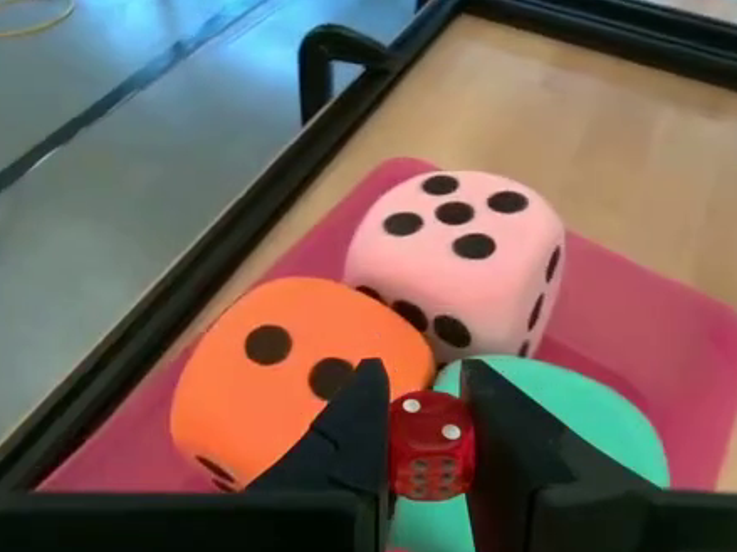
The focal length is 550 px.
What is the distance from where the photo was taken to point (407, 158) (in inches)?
14.35

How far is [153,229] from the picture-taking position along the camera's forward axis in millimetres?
1314

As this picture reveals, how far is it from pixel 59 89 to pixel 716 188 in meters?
1.78

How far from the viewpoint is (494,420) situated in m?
0.08

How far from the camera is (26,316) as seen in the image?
1149 mm

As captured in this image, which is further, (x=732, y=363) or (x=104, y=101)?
(x=104, y=101)

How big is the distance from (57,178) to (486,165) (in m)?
1.37

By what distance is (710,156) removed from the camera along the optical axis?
394mm

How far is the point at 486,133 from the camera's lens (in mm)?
400

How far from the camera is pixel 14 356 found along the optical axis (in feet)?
3.57

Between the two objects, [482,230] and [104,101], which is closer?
[482,230]

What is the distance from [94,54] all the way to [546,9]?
1695 millimetres

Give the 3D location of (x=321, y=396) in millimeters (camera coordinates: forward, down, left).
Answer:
(179, 40, 16)

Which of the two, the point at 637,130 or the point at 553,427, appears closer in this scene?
the point at 553,427

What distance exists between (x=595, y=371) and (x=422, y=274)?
0.13 m

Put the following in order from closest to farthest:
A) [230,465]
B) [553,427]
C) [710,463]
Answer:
[553,427] < [230,465] < [710,463]

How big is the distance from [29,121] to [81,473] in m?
1.63

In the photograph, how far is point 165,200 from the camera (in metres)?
1.37

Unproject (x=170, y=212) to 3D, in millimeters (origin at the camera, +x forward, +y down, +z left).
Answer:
(1347, -158, 494)

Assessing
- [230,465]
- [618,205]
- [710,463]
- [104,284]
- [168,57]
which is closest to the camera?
[230,465]

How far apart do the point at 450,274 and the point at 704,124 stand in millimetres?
330

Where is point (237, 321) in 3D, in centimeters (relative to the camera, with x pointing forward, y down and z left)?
(19.7, 1.7, 4.8)

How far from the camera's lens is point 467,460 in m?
0.08
